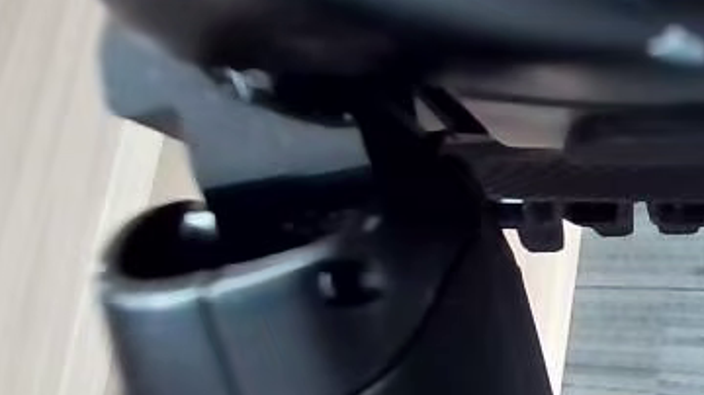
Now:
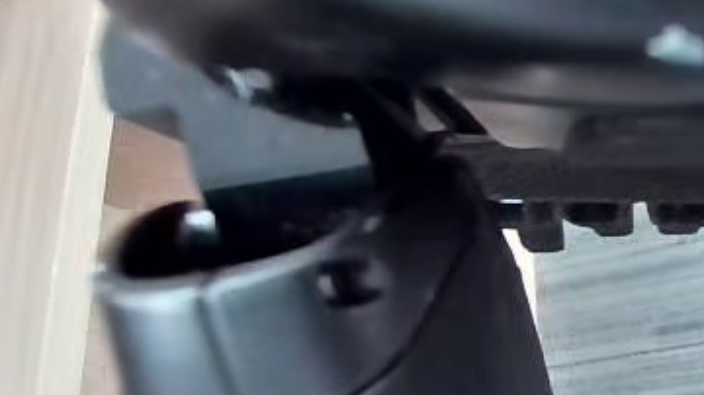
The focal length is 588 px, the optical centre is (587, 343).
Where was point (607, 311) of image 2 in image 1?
[652, 243]
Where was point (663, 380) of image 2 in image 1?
[695, 320]
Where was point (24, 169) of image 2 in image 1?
out of view
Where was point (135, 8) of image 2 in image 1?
on the gripper
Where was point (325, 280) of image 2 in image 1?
on the gripper
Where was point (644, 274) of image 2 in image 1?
hidden
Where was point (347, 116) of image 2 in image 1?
on the gripper
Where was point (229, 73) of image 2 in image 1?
on the gripper
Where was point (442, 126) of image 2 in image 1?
on the gripper
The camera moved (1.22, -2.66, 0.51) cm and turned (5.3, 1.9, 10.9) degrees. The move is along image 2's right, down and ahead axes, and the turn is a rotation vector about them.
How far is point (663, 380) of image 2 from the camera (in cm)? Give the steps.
In image 1: (695, 320)
Lens distortion: small
With the camera's turn undone = (695, 320) rotated by (-5.3, -1.9, -10.9) degrees = (674, 356)
Disparity in y = 356 - 380 = -24 px
Pixels from centre = 356 - 343 = 13 px
Depth = (focal length · move down - pixels from centre · move ahead) / disparity = (588 · (-2.66) - 13 · 0.51) / (-24) = (-1564.08 - 6.63) / (-24) = -1570.71 / (-24) = 65.4 cm
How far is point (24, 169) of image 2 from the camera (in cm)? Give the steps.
In image 1: out of view, so can't triangulate
Depth ≈ 29.4 cm
